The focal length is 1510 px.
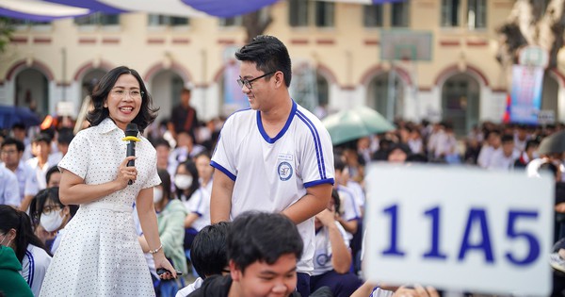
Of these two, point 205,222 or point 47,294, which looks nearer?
point 47,294

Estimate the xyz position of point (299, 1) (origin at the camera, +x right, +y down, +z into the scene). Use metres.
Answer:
(0.67, -5.61, 57.47)

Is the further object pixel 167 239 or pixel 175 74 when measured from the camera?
pixel 175 74

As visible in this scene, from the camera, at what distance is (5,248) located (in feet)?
24.5

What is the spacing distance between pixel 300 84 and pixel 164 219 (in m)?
40.4

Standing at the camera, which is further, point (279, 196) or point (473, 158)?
point (473, 158)

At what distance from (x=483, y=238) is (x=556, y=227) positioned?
1118 centimetres

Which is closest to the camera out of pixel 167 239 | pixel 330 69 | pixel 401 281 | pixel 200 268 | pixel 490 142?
pixel 401 281

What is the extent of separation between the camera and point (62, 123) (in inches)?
986

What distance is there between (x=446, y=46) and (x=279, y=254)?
51.7 meters

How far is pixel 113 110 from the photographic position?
7.84 meters

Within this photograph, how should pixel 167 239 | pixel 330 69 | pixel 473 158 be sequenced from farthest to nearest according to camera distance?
pixel 330 69, pixel 473 158, pixel 167 239

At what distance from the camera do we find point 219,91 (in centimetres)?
5782

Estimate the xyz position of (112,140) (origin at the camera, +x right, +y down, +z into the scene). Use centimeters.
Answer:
(-88, -4, 782)

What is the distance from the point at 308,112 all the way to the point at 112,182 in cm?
107

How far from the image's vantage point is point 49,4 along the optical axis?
46.8ft

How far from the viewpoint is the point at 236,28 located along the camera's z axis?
189 feet

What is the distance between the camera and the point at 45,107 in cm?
6103

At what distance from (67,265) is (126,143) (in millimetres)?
717

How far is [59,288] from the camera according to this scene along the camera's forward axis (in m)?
7.58

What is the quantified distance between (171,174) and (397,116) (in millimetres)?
39776

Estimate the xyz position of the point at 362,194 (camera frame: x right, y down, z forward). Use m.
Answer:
(0.83, 0.48, 15.78)

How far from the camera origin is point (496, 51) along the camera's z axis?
5586 centimetres
